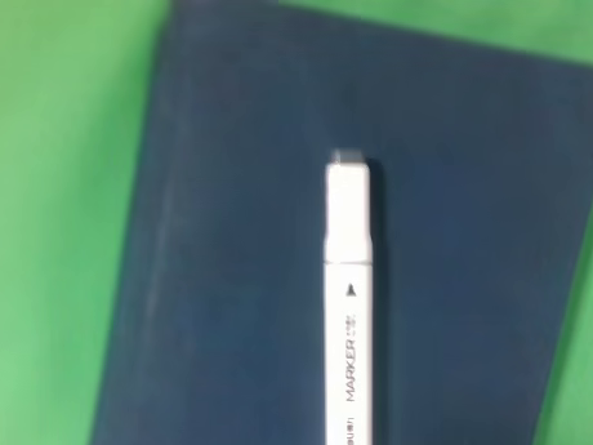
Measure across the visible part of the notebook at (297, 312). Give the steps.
Real span ≈ 16.2 cm
Edge pixels: (120, 277), (552, 364)
Apparent span = √((552 − 120)² + (364 − 277)²) = 441 px
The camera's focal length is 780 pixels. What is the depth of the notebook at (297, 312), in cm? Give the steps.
Depth = focal length × real span / apparent span = 780 × 16.2 / 441 = 28.7 cm
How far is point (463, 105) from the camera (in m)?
0.278
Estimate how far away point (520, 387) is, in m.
0.286
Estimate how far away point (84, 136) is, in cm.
30.1
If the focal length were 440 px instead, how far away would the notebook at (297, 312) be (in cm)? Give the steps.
Depth = focal length × real span / apparent span = 440 × 16.2 / 441 = 16.2 cm
